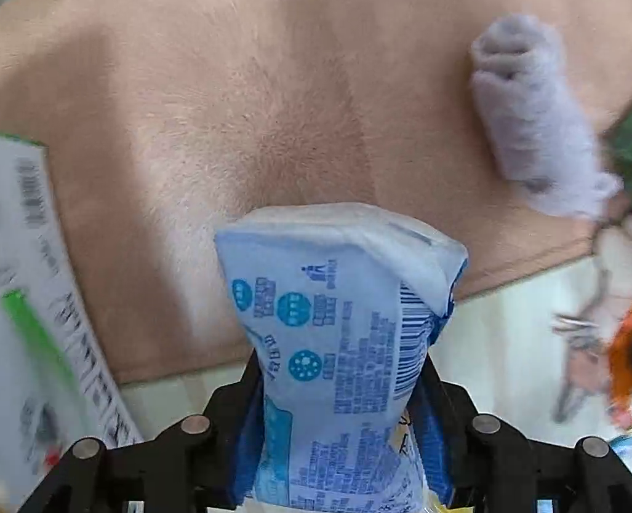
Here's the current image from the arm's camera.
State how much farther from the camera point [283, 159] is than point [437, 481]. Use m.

It's 0.087 m deeper.

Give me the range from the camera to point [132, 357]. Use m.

Point [132, 357] sits about 0.160 m away.

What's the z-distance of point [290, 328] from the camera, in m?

It's about 0.086 m away.

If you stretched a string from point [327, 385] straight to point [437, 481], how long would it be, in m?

I get 0.035 m.

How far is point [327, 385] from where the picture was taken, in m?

0.088 m, roughly.

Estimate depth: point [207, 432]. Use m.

Close to 0.074 m.

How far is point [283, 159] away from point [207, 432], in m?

Around 0.115 m.

